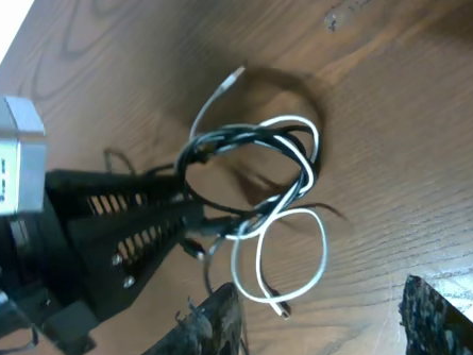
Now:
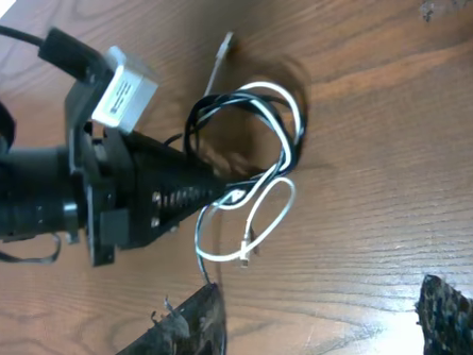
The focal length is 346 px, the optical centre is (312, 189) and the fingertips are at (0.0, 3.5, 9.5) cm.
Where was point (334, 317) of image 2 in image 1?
[325, 323]
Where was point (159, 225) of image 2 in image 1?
[135, 281]
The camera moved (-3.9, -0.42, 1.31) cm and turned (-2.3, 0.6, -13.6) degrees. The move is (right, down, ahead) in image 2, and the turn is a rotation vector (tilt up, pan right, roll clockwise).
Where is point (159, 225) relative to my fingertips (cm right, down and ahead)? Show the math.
Same point in image 1: (135, 281)
Lens distortion: small
With the camera's turn undone = (135, 281) rotated by (2.3, -0.6, 13.6) degrees = (117, 223)
Parallax in x = 117 − 159 = -42 px
Pixels from centre = 117 − 312 = -195 px
Depth = (focal length × move right − pixels from centre × move ahead) / parallax = (346 × (-3.9) − (-195) × 1.31) / (-42) = (-1349.4 − (-255.45)) / (-42) = -1093.95 / (-42) = 26.0 cm
Right of the camera = (x − centre x) × depth / focal length = (159 − 312) × 26.0 / 346 = -11.5 cm
Down from the camera = (y − centre y) × depth / focal length = (225 − 189) × 26.0 / 346 = 2.7 cm
Offset = (right, down, depth) − fingertips = (-11.5, 2.7, 26.0) − (0.0, 3.5, 9.5) = (-11.5, -0.8, 16.5) cm
If I closed now, would that point be between the fingertips? no
